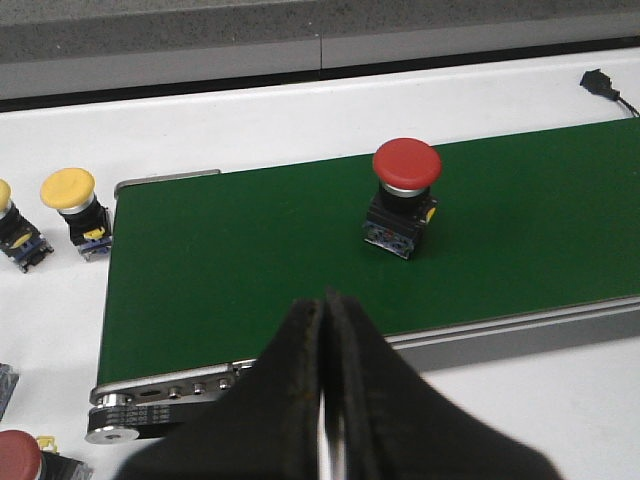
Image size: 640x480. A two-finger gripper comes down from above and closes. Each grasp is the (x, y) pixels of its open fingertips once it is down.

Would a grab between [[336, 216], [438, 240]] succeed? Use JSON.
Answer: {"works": false, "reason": "slips"}

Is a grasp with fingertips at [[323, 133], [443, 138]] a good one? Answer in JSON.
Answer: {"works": false, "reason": "misses"}

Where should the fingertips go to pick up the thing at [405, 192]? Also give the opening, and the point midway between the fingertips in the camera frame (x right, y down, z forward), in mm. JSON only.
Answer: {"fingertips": [[353, 185], [452, 201]], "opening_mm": 61, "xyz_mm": [50, -15, 301]}

